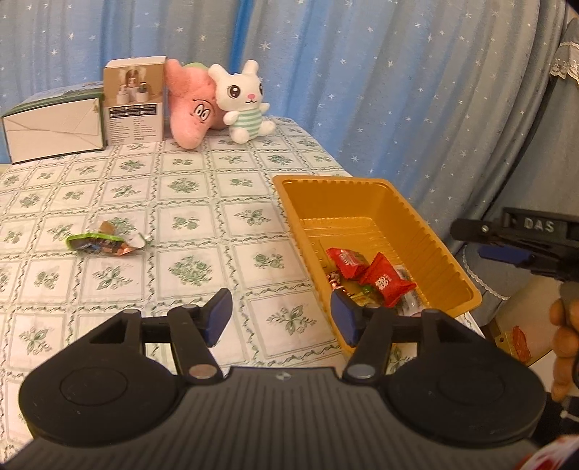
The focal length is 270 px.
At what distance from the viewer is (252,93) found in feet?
1.740

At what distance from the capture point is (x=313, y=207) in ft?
1.380

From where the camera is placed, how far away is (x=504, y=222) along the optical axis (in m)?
0.138

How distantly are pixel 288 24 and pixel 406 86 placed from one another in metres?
0.448

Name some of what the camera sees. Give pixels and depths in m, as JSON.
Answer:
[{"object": "yellow tray", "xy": [376, 213], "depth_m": 0.454}, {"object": "table", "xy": [188, 203], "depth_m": 0.399}]

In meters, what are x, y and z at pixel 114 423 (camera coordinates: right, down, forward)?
(-0.035, 0.040, 0.036)

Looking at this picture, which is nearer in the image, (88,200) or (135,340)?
(135,340)

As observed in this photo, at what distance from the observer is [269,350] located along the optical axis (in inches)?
10.10

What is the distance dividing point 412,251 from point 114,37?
100.7 cm

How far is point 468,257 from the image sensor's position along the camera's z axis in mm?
1074

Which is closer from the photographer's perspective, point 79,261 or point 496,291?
point 79,261

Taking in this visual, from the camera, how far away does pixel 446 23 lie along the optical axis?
1.940 ft

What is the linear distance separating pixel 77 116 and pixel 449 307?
2.429 ft

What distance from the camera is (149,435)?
1.43 inches

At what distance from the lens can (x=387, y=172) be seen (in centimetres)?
103.7

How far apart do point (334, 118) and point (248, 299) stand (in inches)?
29.90

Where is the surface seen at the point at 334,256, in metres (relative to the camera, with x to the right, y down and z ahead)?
(0.064, 0.034, 0.330)

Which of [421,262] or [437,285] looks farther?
[421,262]
